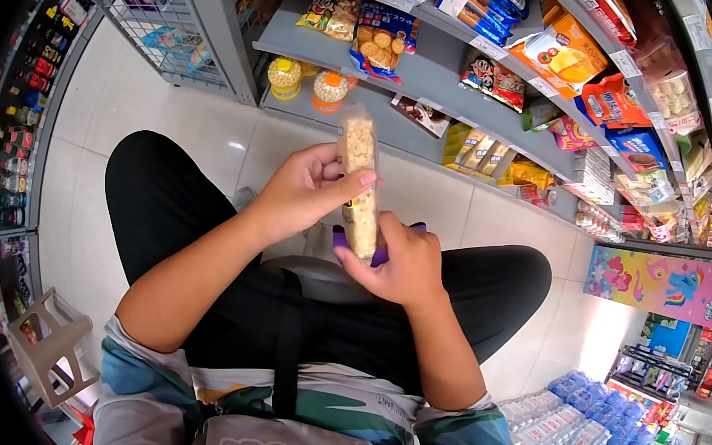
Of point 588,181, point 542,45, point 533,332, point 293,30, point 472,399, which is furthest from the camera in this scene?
point 533,332

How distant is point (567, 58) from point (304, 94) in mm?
649

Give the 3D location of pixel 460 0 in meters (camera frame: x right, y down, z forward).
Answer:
(0.115, -0.260, 0.215)

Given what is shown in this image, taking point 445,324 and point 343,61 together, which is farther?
point 343,61

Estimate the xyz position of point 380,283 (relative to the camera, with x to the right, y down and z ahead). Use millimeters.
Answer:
(28, 72, 309)

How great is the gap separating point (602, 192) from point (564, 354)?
4.708ft

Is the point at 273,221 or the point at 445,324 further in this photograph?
the point at 445,324

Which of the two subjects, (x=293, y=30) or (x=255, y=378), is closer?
(x=255, y=378)

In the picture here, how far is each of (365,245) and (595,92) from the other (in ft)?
1.44

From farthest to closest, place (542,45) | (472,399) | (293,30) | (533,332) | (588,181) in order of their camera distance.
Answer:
(533,332) > (588,181) > (293,30) > (472,399) > (542,45)

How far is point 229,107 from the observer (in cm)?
72.4

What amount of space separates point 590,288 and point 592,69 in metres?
1.62

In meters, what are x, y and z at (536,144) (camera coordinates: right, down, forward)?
(0.468, -0.203, 0.565)

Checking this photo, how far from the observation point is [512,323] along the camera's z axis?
377 millimetres

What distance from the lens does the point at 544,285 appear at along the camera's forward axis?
0.39m

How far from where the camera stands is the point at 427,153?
0.77 m

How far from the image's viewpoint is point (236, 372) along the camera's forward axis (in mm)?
280

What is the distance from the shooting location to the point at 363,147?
246mm

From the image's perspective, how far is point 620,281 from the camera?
0.95m

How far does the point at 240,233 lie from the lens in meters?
0.25

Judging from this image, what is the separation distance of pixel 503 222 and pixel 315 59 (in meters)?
0.94

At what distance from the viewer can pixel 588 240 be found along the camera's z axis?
1170 mm

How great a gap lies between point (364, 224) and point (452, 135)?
2.010ft
